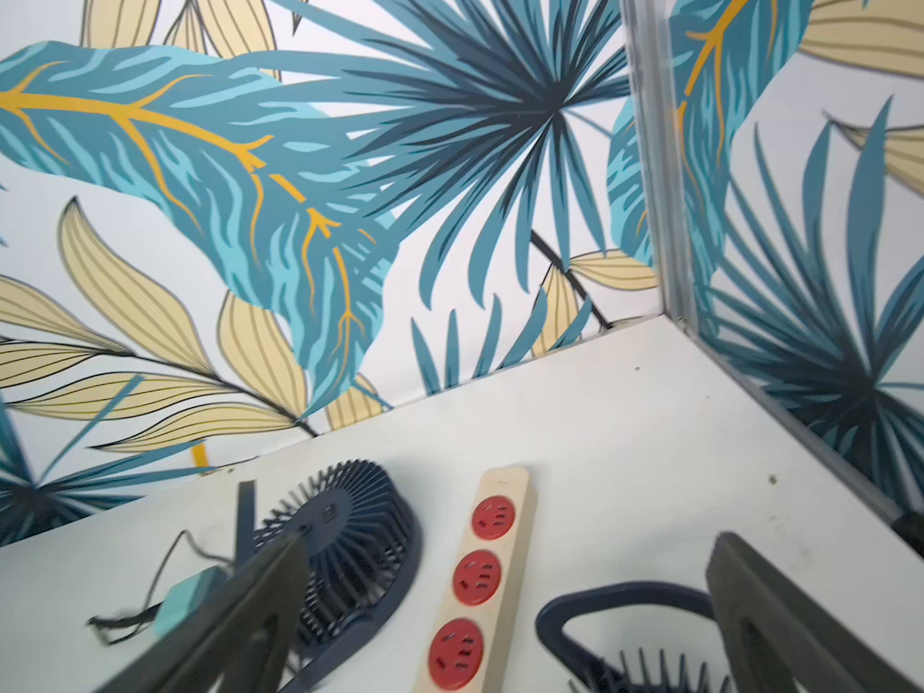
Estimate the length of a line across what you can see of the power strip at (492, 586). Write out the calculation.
Physical span: about 4.9 cm
Edges: (452, 576), (518, 593)
Span in the image = sqrt((518 - 452)^2 + (593 - 576)^2) = 68 px
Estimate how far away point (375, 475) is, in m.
0.375
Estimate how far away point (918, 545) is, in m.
0.274
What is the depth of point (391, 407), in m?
0.592
